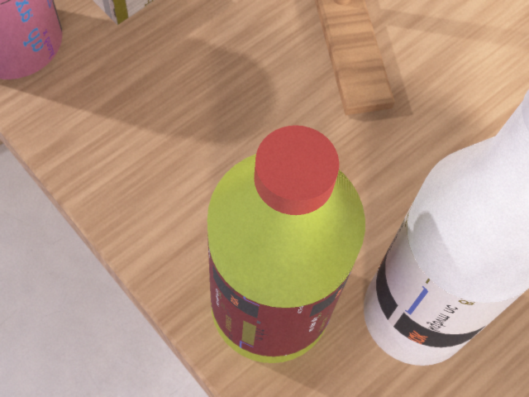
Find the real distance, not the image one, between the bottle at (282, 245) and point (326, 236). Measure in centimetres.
1.7 cm
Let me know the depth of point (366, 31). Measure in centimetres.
50.5 cm
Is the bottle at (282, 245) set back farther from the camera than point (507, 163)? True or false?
True
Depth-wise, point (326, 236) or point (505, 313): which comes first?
Point (326, 236)
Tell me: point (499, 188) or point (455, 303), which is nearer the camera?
Point (499, 188)
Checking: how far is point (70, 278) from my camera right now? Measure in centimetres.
140.1 cm
